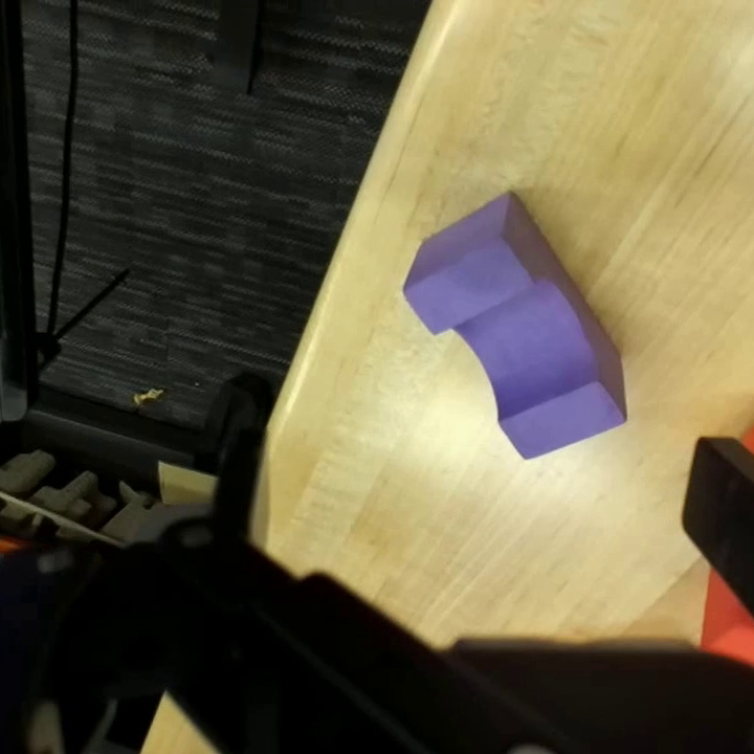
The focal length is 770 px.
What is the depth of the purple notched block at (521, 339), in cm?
25.1
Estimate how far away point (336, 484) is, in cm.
34.7
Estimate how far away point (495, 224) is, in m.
0.23
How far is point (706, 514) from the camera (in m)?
0.15
